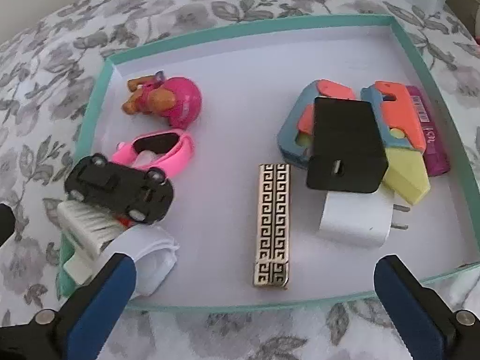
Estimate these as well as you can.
Q1. In pixel coordinates where y counts downward from the top row, which of the pink toy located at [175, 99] or the gold patterned lighter has the larger y value?
A1. the gold patterned lighter

Q2. Which of the pink toy or the black toy car has the larger y coordinate if y increases upward in the image?
A2. the pink toy

Q3. After rotating the photo 90 degrees clockwise, is the gold patterned lighter lower or higher than the pink toy?
A3. lower

Q4. Suppose the black toy car gets bumped rightward in the photo. Does that move it toward the centre?
A4. yes

Q5. If the picture were rotated 90 degrees to the right, would the gold patterned lighter sit below or above the black toy car?
A5. below

